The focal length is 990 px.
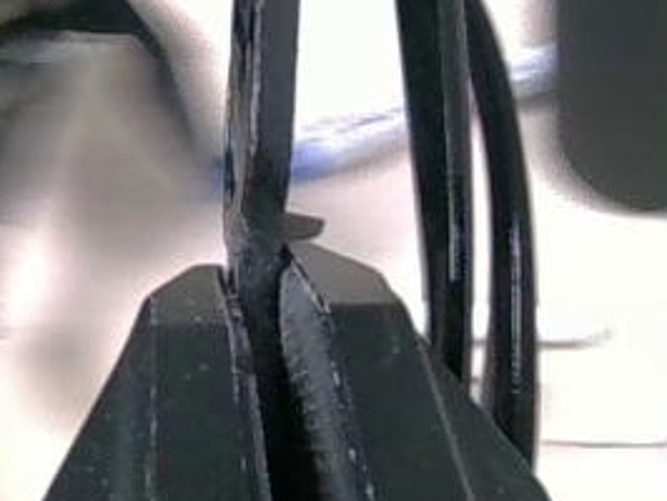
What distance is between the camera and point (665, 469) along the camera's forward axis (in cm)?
24.9

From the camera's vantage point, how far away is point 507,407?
0.101 m

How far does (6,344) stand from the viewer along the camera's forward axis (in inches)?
11.95

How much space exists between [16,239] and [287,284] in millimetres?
268

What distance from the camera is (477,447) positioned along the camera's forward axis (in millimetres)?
70

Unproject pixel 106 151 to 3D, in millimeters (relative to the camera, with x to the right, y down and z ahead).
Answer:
(-80, -35, 345)

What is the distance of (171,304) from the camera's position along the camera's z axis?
0.080 m

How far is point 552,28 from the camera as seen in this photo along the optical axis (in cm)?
27.3

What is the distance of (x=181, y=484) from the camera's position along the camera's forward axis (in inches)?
2.41

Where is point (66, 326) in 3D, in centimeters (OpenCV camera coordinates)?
(-8.3, 2.4, 30.2)

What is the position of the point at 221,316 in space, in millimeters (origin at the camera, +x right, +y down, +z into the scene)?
(-9, 5, 77)

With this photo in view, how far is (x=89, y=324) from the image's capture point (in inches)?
11.84

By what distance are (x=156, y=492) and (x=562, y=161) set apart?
0.266 meters

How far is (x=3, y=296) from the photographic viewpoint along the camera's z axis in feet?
1.038
